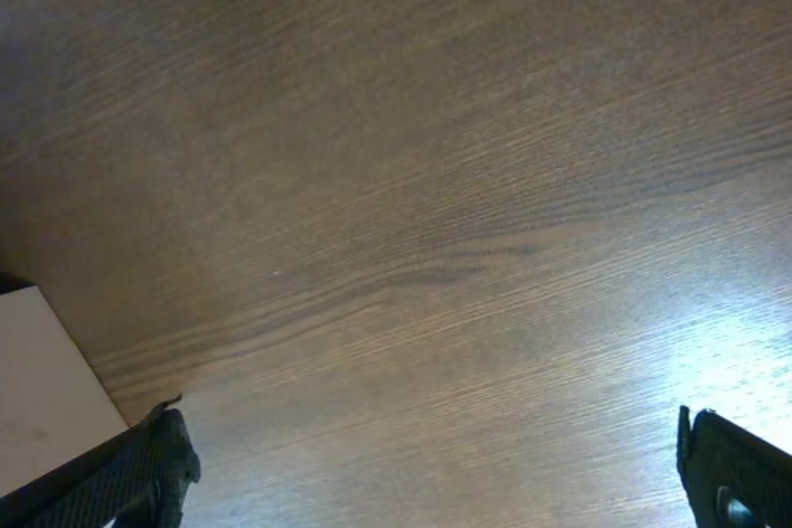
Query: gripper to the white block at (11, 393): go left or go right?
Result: left
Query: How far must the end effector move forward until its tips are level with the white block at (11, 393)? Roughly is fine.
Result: ~0.17 m
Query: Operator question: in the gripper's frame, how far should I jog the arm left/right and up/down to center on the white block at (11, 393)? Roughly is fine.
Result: left 0.26 m, then down 0.13 m
